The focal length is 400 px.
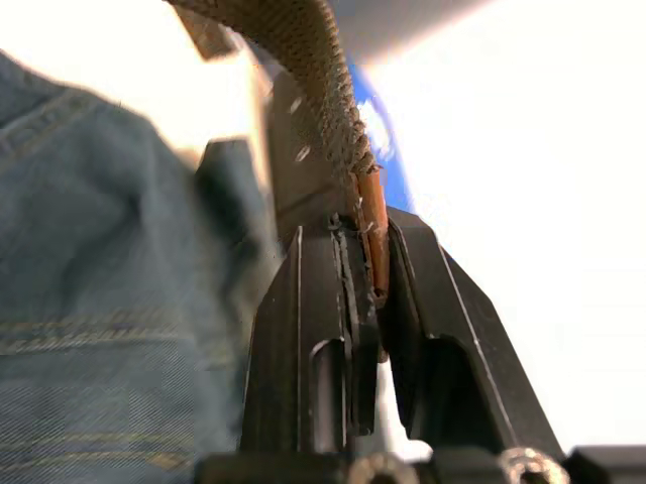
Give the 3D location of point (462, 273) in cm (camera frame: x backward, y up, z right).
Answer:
(-6.6, -0.6, 2.3)

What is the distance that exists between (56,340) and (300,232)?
4.57 inches

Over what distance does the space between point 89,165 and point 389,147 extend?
47.0 cm

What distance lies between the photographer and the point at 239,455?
0.177 feet

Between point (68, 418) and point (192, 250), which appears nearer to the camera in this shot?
point (68, 418)

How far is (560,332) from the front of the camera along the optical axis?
0.452m

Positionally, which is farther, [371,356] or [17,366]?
[17,366]

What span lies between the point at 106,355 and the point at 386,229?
0.132 metres

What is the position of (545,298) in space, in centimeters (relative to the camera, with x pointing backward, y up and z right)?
(-47.8, -7.3, 26.9)

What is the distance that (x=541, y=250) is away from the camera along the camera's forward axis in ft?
1.661

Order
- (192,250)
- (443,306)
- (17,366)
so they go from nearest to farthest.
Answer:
(443,306), (17,366), (192,250)

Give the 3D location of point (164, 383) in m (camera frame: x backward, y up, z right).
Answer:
(-0.172, -0.063, -0.069)

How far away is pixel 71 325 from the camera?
0.472ft

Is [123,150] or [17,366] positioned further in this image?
[123,150]

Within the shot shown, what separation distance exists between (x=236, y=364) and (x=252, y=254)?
82mm

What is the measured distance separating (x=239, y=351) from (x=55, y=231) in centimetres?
12.3

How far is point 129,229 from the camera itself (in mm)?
190

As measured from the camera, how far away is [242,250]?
28.2 cm

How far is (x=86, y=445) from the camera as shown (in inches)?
5.22

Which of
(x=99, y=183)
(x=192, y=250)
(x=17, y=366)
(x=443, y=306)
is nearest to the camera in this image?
(x=443, y=306)

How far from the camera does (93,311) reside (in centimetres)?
15.4

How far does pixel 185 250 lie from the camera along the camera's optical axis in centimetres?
23.3

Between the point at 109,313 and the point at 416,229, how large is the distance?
0.457 feet
